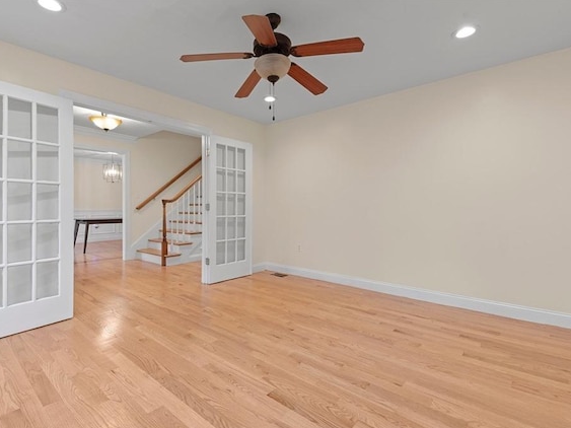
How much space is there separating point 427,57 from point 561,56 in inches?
46.0

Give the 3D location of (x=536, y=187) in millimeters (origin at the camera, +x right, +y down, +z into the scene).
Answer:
(2377, -255, 2718)

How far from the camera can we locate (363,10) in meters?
2.00

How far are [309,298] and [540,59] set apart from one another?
10.8 feet

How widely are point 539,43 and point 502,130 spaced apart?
75cm

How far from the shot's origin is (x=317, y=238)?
425 cm

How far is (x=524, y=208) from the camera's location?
2.77 m

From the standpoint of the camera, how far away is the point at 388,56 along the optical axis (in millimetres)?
2622

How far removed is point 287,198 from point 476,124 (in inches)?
104

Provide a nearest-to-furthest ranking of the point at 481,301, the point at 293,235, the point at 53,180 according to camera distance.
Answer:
the point at 53,180 → the point at 481,301 → the point at 293,235

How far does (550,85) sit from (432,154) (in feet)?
3.59

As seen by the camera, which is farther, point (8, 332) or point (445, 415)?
point (8, 332)

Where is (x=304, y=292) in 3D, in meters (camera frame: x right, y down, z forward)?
(0.24, 1.00, 3.56)

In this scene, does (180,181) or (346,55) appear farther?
(180,181)

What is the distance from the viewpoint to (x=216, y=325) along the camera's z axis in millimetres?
2514

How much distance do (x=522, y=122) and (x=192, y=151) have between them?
20.2 ft

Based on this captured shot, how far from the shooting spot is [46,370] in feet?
5.76

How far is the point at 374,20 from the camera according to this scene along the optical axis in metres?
2.12

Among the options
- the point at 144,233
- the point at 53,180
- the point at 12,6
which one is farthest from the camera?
the point at 144,233

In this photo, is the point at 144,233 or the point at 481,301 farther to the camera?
the point at 144,233

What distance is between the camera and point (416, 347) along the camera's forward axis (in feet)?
7.17

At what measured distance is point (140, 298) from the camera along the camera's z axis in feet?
10.4

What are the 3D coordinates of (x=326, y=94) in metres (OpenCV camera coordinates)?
(0.50, -1.49, 3.51)
